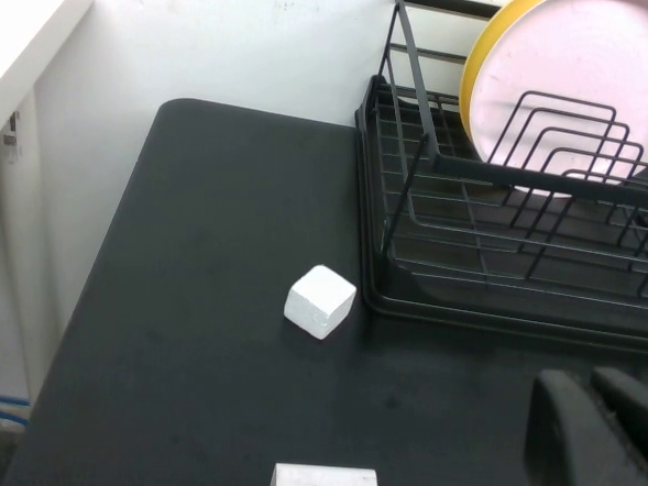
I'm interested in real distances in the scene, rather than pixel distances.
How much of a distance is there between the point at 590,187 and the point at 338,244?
0.205m

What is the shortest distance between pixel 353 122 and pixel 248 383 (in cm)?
41.3

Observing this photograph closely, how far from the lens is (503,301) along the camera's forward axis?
50.4cm

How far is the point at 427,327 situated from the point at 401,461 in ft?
0.396

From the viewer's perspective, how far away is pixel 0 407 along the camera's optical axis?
3.414 feet

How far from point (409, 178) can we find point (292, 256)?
11.8 cm

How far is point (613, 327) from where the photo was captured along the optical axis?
504mm

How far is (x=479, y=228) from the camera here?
575 millimetres

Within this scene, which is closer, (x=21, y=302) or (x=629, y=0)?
(x=629, y=0)

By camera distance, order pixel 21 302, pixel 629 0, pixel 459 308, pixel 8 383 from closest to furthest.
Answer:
pixel 459 308 < pixel 629 0 < pixel 21 302 < pixel 8 383

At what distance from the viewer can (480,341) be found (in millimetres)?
490

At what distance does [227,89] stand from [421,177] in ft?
0.815

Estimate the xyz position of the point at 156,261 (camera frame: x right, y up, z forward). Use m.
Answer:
(-0.124, -0.014, 0.494)

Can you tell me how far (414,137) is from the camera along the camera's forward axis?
666 mm

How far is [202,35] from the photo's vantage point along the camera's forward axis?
69.0 centimetres

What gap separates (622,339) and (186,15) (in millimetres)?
503

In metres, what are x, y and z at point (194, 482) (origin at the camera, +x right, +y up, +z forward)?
(-0.071, -0.130, 0.362)

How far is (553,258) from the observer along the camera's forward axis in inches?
21.80

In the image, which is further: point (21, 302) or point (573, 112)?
point (21, 302)

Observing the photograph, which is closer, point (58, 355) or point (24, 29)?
point (58, 355)

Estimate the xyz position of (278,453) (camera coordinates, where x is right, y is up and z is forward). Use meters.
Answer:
(-0.026, -0.123, 0.386)

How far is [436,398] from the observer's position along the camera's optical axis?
1.443 feet

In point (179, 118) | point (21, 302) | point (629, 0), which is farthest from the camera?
point (21, 302)
